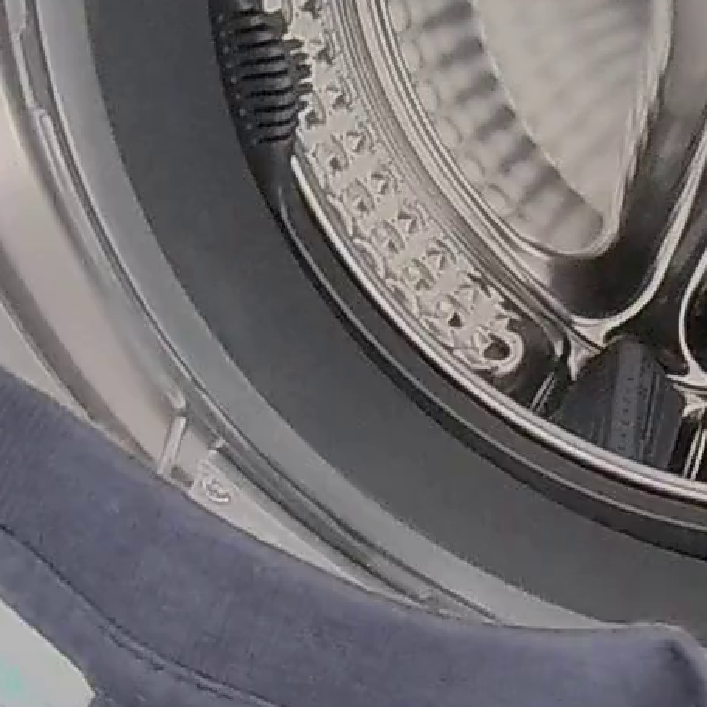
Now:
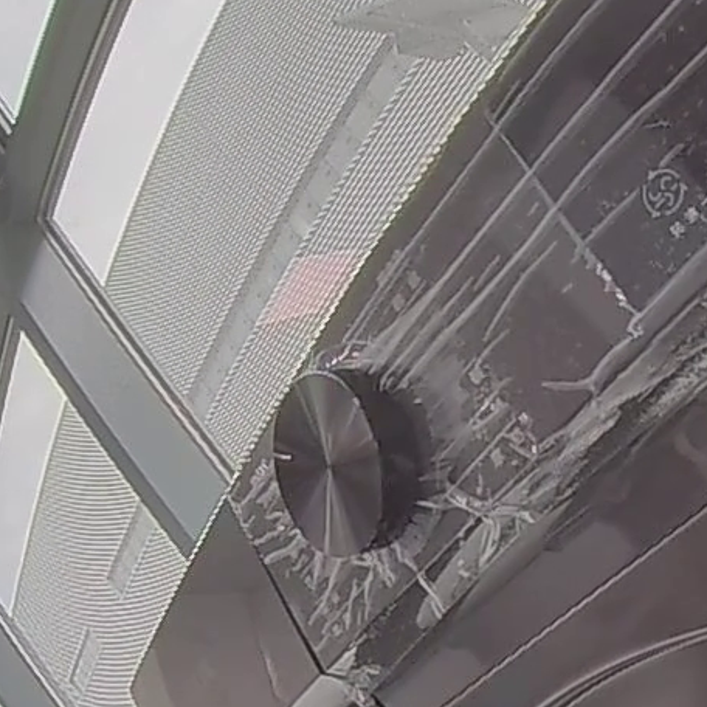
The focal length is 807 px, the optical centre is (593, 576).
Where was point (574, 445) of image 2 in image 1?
out of view
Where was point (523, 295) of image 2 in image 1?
out of view
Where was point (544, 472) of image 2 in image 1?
out of view
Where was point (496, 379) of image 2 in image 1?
out of view
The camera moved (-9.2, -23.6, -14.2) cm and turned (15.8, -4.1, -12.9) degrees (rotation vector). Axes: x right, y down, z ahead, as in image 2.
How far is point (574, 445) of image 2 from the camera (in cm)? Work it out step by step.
Same point in image 1: out of view, so can't triangulate
Estimated depth ≈ 20.6 cm
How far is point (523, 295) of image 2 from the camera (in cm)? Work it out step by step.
Same point in image 1: out of view, so can't triangulate
Estimated depth ≈ 19.9 cm
